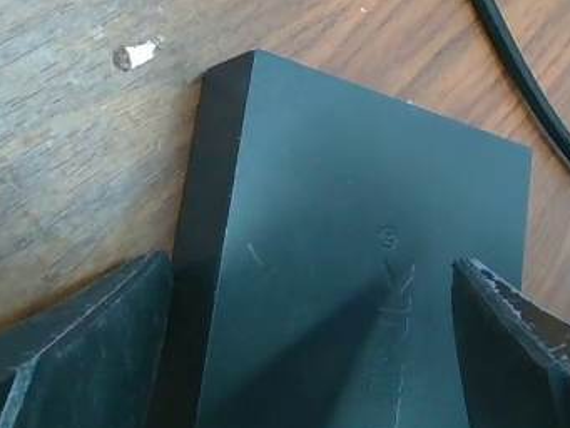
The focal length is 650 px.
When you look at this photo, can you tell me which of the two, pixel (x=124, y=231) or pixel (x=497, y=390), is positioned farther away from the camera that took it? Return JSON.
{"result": "pixel (x=124, y=231)"}

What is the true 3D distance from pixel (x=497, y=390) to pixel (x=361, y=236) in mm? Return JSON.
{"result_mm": 61}

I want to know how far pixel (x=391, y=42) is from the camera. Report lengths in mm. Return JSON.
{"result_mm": 198}

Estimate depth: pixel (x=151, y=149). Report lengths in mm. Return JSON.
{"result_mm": 157}

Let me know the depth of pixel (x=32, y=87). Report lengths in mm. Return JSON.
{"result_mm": 144}

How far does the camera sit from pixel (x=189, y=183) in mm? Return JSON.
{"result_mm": 158}

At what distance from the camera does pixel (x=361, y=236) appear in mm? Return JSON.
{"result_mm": 159}

